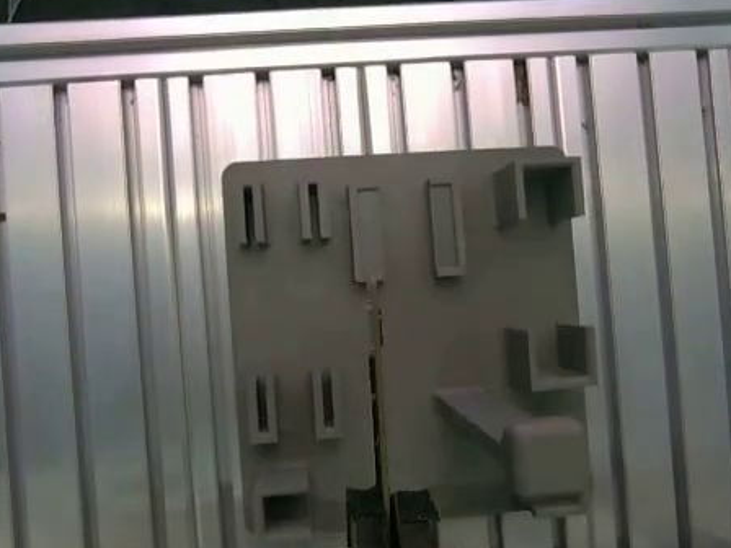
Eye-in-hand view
The distance from the camera to the grey tray at pixel (480, 245) comes out to 38.8 cm.
Measured from the camera, the slatted table at pixel (72, 361) is 37.1 cm away.
In this image, the depth of pixel (619, 128) is roughly 40.7 cm.
The camera sees pixel (340, 167) at a depth of 38.1 cm.
Pixel (287, 302) appears at a camera distance of 37.6 cm.
The distance from the camera to pixel (105, 307) is 37.3 cm.
Pixel (150, 403) lies at roughly 37.6 cm from the camera.
